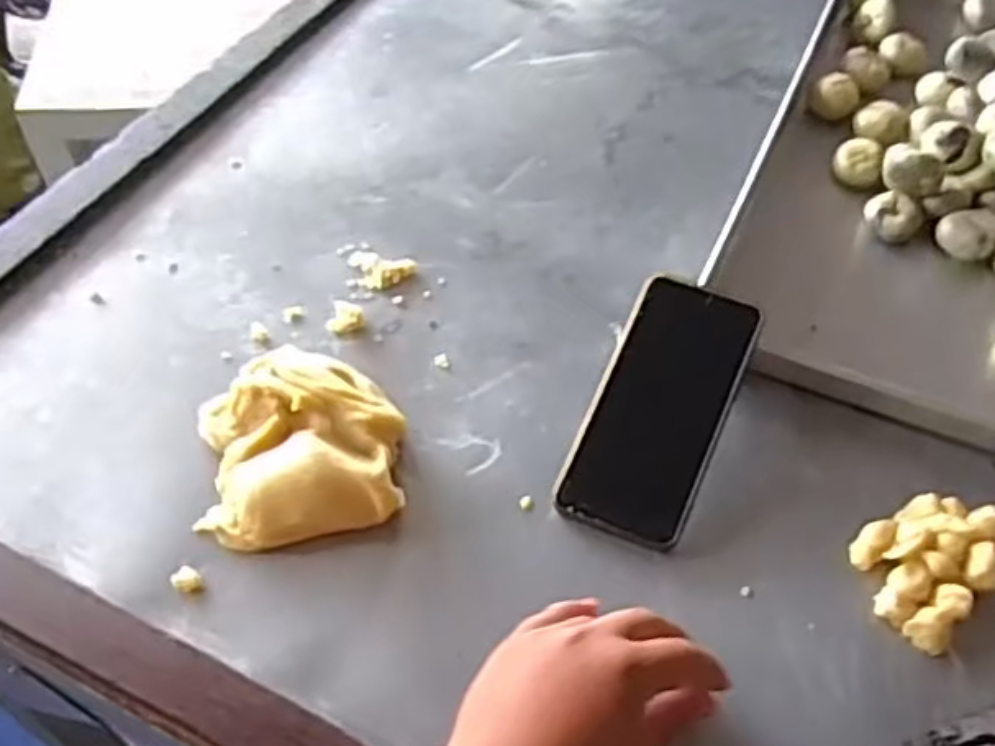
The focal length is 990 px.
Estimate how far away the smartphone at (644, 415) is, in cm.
59.7
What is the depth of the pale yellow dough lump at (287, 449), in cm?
58.2
